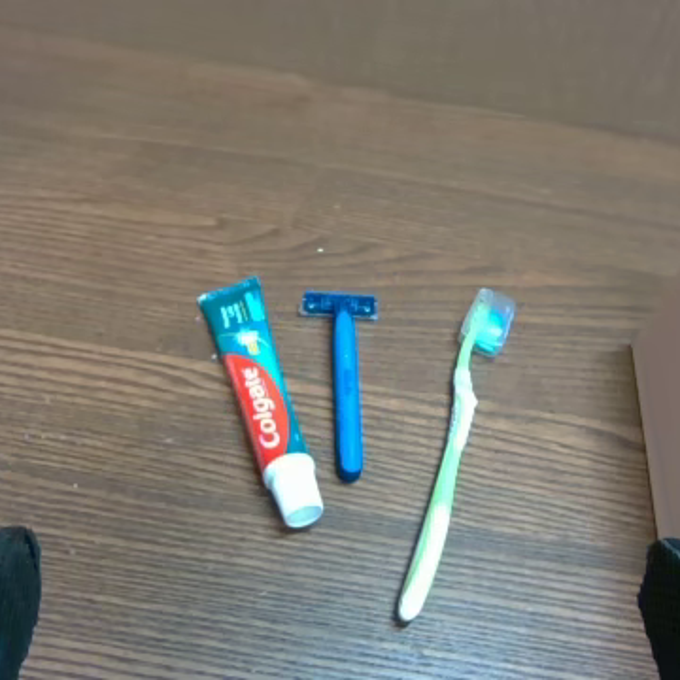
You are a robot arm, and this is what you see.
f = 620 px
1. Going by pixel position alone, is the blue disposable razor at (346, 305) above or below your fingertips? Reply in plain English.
In the frame, the blue disposable razor at (346, 305) is above the fingertips.
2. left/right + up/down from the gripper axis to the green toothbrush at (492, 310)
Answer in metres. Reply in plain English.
To line the gripper up with the green toothbrush at (492, 310) in its own frame, it should move 0.083 metres right and 0.065 metres down.
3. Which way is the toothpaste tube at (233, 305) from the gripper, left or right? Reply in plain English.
To center on the toothpaste tube at (233, 305), the arm must translate left.
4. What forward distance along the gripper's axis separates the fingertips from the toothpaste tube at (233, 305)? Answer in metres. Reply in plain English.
Depth-wise, along the approach, the toothpaste tube at (233, 305) lies in front of the fingers by 0.221 metres.
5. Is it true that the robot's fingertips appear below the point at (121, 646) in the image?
No.
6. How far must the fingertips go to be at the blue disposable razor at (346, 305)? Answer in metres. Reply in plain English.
The gap between the jaw tips and the blue disposable razor at (346, 305) is about 0.248 metres.
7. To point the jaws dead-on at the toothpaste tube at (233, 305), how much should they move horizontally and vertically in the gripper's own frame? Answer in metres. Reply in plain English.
In the gripper's own frame, pointing the fingers straight at the toothpaste tube at (233, 305) calls for a shift of 0.058 metres left and 0.050 metres down.
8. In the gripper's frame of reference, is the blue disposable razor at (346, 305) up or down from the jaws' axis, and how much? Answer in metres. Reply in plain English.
The TCP, moving up or down in the gripper's own frame to center on the blue disposable razor at (346, 305), needs to go 0.058 metres down.
